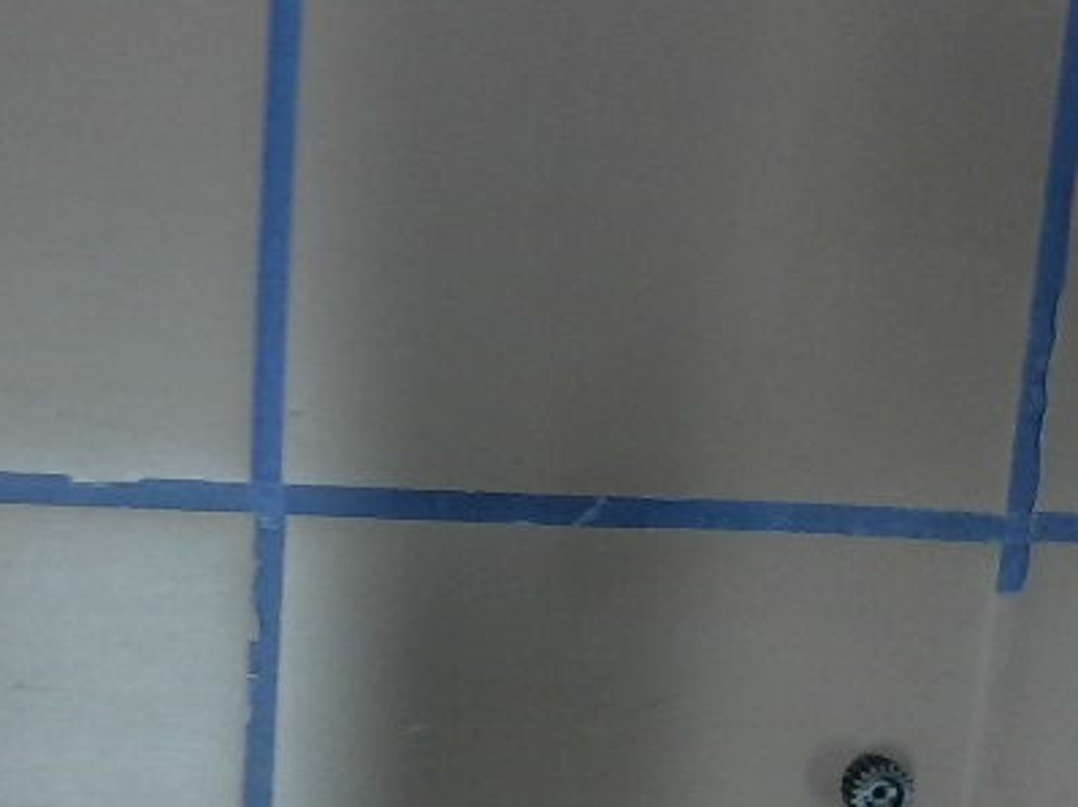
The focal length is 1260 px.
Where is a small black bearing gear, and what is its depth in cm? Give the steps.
Position in the image: (873, 781)
Edges: (841, 789), (911, 789)
Size in the image = 911 - 841 = 70 px
Real size ≈ 2.3 cm
Distance = focal length × real size / size in the image = 1260 × 2.3 / 70 = 41.4 cm
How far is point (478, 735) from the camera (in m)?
0.416
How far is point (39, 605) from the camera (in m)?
0.409
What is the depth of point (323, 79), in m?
0.385
